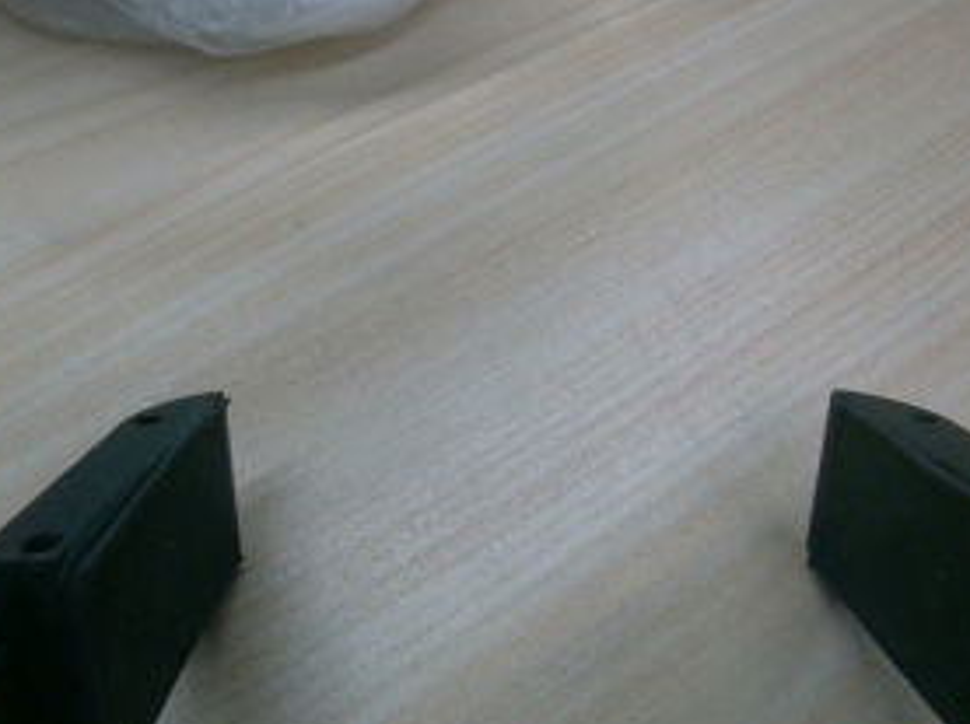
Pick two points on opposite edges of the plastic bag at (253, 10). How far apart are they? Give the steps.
True size ≈ 8.0 cm
Opposite edges: (12, 10), (407, 10)
Size in pixels = 407 − 12 = 395 px
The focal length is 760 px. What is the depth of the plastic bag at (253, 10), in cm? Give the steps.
Depth = focal length × true size / size in pixels = 760 × 8.0 / 395 = 15.4 cm
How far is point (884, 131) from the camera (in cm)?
14.3
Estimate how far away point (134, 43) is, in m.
0.153
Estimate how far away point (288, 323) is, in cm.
12.1
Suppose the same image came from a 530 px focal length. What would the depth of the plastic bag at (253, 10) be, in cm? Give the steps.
Depth = focal length × true size / size in pixels = 530 × 8.0 / 395 = 10.7 cm
